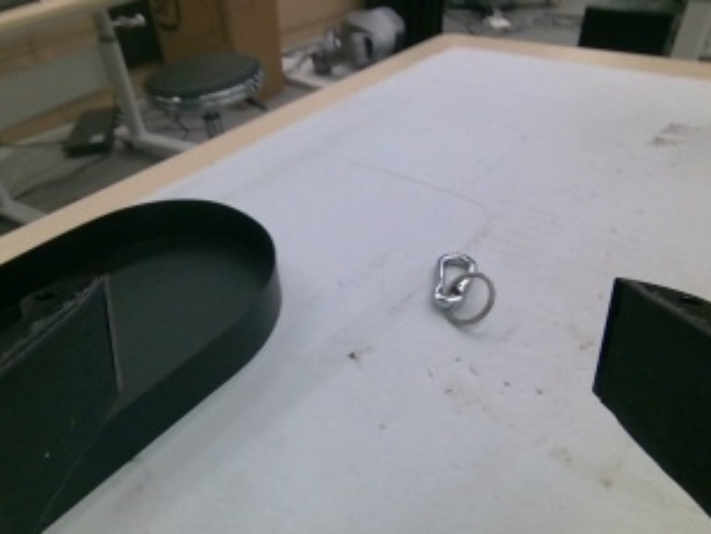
Query: Give the depth of the spot at pixel 406,432 relative to the camera. I need it in cm. Leave out the unit.
Result: 22.7
Query: distance from camera to the spot at pixel 329,271? I need it in cm. Leave out the unit.
Result: 31.9
Query: What's the camera's distance to the spot at pixel 488,166? I need it in cm. Leave out the unit.
Result: 41.7
